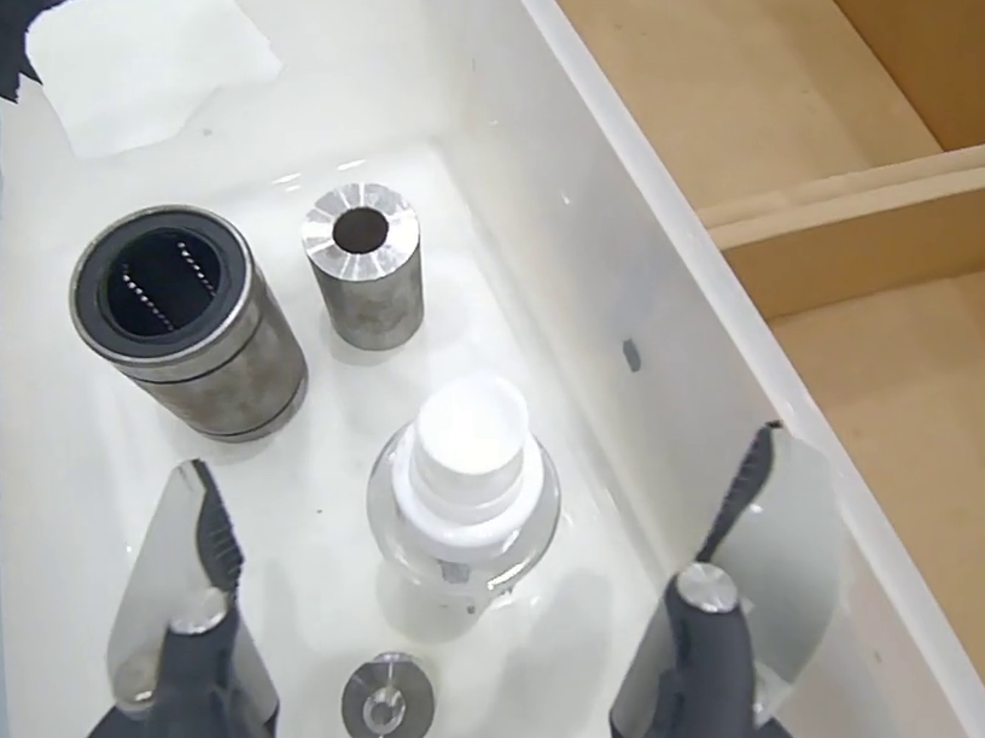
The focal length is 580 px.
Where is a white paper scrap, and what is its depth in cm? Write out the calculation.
Location: (145, 63)
Opposite edges: (52, 101), (243, 11)
Apparent span = sqrt((243 - 52)**2 + (101 - 11)**2) = 211 px
Physical span ~ 7.1 cm
Depth = focal length * physical span / apparent span = 580 * 7.1 / 211 = 19.5 cm
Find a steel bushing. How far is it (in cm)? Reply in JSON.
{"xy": [362, 273], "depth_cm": 18.2}
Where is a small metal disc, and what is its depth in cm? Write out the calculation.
Location: (388, 700)
Opposite edges: (342, 702), (435, 702)
Apparent span = 435 - 342 = 93 px
Physical span ~ 2.4 cm
Depth = focal length * physical span / apparent span = 580 * 2.4 / 93 = 15.0 cm
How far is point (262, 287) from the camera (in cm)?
16.9
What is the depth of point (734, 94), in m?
0.27
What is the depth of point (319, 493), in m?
0.21
